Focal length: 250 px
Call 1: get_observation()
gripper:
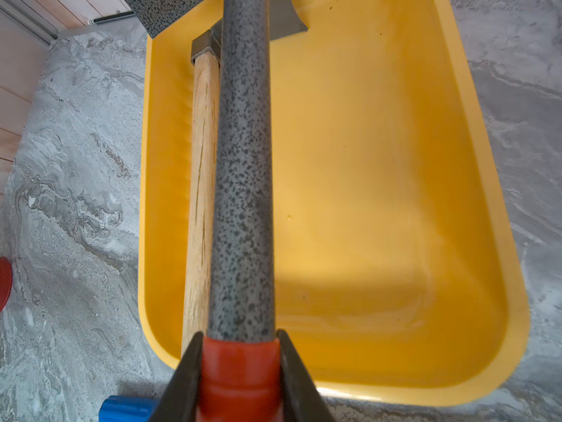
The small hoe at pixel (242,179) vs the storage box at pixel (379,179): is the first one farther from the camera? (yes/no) no
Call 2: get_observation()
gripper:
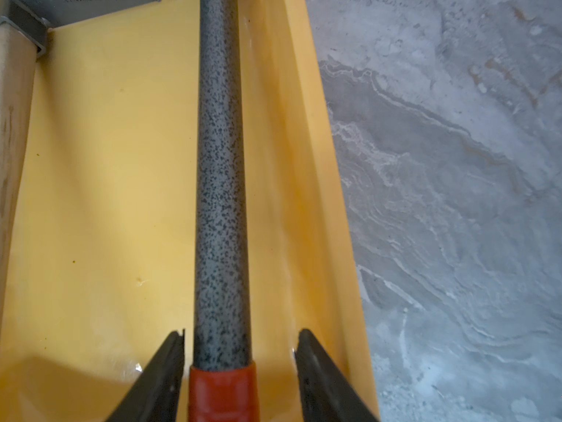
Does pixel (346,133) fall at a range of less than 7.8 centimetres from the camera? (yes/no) no
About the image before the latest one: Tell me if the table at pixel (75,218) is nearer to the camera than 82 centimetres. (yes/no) yes
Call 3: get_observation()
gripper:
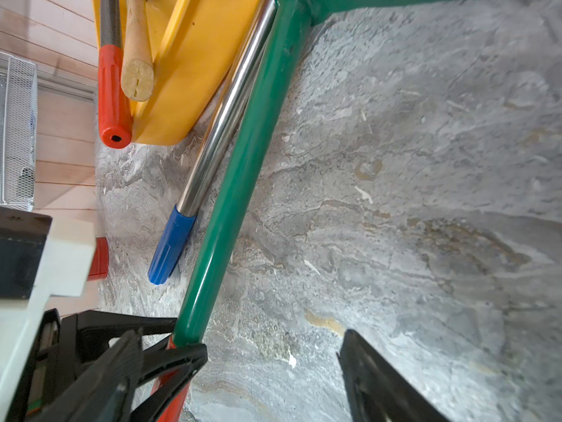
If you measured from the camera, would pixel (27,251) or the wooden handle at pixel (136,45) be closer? pixel (27,251)
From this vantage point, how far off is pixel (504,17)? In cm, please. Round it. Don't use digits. twelve centimetres
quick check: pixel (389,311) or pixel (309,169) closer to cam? pixel (389,311)
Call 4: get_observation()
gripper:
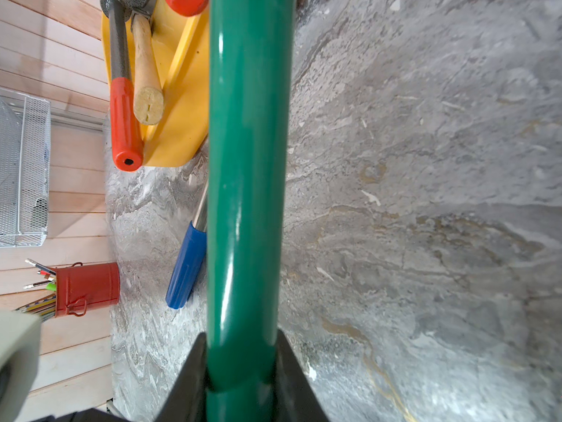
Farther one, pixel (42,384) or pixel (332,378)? pixel (42,384)
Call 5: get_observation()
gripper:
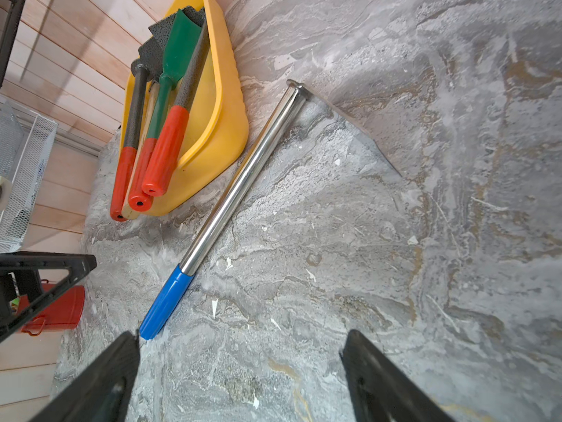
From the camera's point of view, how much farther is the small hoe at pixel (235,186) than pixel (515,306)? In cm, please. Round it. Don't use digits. twelve centimetres
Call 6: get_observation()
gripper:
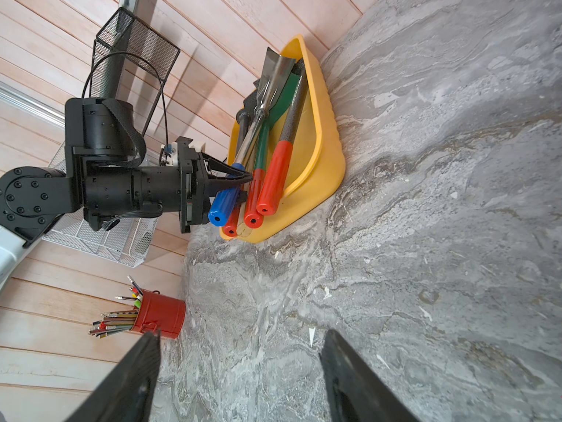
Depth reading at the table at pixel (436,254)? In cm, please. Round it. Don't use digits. twenty-four centimetres
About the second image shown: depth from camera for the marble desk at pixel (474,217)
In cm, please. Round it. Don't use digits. sixteen centimetres
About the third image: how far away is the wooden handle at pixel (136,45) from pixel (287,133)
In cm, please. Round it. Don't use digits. thirteen centimetres
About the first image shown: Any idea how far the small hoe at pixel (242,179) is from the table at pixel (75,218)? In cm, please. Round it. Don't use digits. thirty-nine centimetres
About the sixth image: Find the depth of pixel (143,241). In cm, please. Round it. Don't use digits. sixty-eight centimetres
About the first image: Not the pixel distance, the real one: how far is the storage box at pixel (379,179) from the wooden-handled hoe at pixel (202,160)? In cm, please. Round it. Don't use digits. sixteen centimetres
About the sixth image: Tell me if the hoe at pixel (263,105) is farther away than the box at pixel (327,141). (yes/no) yes
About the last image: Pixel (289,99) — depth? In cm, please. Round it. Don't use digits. fifty-three centimetres
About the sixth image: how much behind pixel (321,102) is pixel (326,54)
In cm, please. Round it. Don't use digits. fifteen centimetres
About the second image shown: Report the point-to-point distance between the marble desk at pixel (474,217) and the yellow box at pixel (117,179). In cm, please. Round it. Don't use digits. twenty-two centimetres
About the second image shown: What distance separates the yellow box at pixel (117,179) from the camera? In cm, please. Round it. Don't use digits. fifteen centimetres
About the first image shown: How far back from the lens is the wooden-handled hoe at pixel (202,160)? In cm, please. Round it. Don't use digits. twenty-two centimetres
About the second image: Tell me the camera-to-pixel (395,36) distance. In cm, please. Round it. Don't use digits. seventeen centimetres
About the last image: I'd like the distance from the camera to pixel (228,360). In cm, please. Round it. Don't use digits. forty-two centimetres
